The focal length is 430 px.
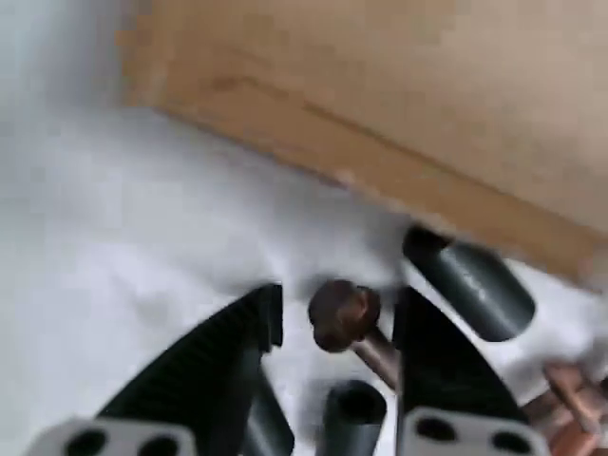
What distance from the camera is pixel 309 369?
13.4 cm

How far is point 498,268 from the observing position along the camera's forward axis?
114 millimetres

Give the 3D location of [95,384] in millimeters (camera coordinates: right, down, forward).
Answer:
(-67, 50, 138)

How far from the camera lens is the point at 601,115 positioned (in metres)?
0.10

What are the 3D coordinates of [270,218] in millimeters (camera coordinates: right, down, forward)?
(-9, -3, 113)

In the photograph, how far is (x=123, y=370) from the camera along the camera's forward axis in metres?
0.14

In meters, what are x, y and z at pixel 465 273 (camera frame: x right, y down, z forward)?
(0.042, 0.012, 0.111)

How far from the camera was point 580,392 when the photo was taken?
12.6 centimetres

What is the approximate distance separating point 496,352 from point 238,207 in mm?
90

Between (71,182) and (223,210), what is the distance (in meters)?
0.04

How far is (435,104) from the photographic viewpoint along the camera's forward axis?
10.2 centimetres

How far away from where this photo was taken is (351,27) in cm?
9.5

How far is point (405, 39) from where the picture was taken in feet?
0.32

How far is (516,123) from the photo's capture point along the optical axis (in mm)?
103

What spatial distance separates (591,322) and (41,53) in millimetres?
162

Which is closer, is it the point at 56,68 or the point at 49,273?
the point at 56,68

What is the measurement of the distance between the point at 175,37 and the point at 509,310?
4.18 inches

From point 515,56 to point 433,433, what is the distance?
3.20 inches

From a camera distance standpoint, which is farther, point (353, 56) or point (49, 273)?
point (49, 273)

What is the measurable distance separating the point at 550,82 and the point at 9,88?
0.412 feet

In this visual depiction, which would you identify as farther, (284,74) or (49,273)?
(49,273)
